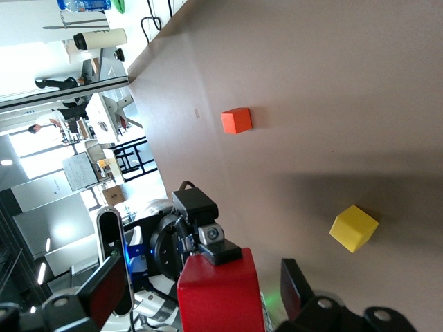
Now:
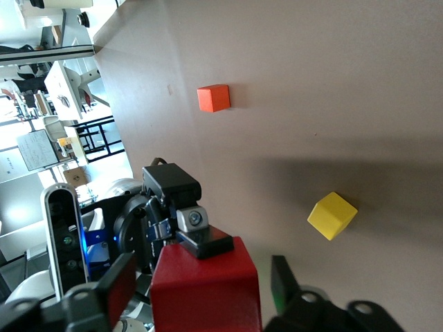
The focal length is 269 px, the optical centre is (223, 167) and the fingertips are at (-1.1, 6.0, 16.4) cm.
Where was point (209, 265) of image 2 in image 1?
[221, 270]
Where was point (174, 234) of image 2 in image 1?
[196, 246]
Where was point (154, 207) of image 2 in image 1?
[181, 225]
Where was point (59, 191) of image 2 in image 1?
[107, 213]
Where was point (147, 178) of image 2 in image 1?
[175, 200]
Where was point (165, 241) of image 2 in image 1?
[191, 253]
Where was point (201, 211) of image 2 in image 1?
[218, 228]
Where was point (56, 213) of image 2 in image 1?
[105, 231]
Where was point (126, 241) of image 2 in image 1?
[160, 254]
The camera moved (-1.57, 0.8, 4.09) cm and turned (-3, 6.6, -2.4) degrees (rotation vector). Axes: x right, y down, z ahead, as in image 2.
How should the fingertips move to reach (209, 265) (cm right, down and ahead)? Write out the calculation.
Match in image 1: (221, 270)
Lens distortion: small
With the camera's turn undone = (221, 270) rotated by (3, -6.6, 2.4) degrees = (186, 254)
Parallax in x = 186 - 209 = -23 px
Pixels from centre = 186 - 223 = -37 px
Depth = (focal length * move right - pixels from centre * move ahead) / parallax = (269 * (-1.57) - (-37) * 4.09) / (-23) = (-422.33 - (-151.33)) / (-23) = -271 / (-23) = 11.8 cm
Right of the camera = (x - centre x) * depth / focal length = (209 - 223) * 11.8 / 269 = -0.6 cm
Down from the camera = (y - centre y) * depth / focal length = (265 - 167) * 11.8 / 269 = 4.3 cm
From the fingertips = (right, down, depth) - fingertips = (-0.6, 4.3, 11.8) - (-1.1, 6.0, 16.4) = (0.5, -1.7, -4.6) cm
Between the fingers? no
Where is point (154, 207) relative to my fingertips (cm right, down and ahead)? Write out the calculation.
Match in image 1: (181, 225)
Lens distortion: small
With the camera's turn undone = (181, 225) rotated by (3, -6.6, 2.4) degrees = (147, 209)
Parallax in x = 147 - 154 = -7 px, too small to triangulate
Depth ≈ 18.6 cm
Right of the camera = (x - centre x) * depth / focal length = (154 - 223) * 18.6 / 269 = -4.8 cm
Down from the camera = (y - centre y) * depth / focal length = (207 - 167) * 18.6 / 269 = 2.8 cm
From the fingertips = (right, down, depth) - fingertips = (-4.8, 2.8, 18.6) - (-1.1, 6.0, 16.4) = (-3.7, -3.2, 2.2) cm
Between the fingers? no
